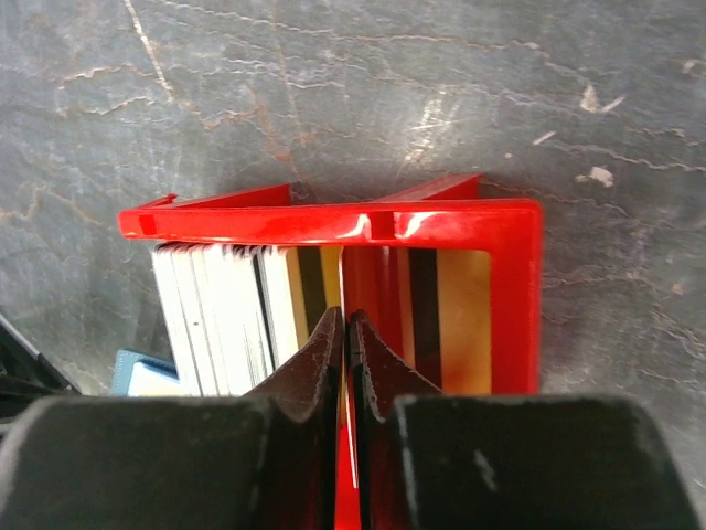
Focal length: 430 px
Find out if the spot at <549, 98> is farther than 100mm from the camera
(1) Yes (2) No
1
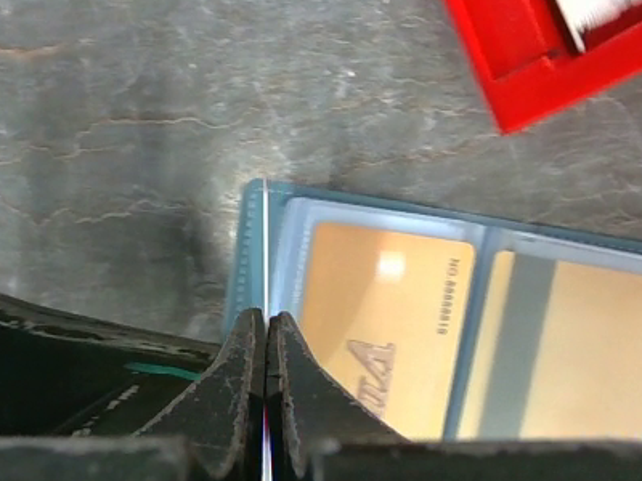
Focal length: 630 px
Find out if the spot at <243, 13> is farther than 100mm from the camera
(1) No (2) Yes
2
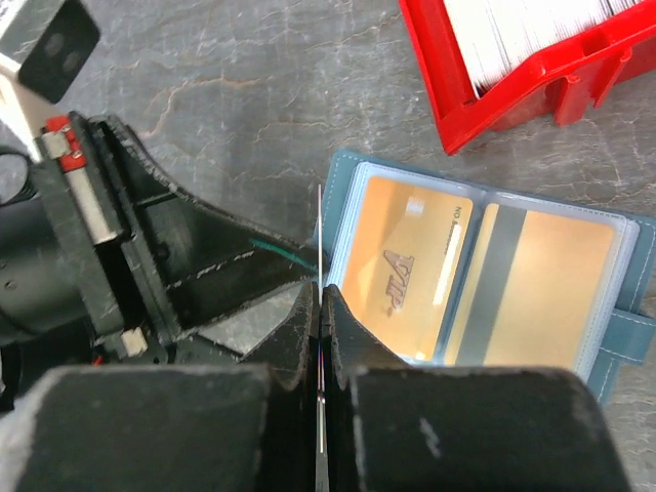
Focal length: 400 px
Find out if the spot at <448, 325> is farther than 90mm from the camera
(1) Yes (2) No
1
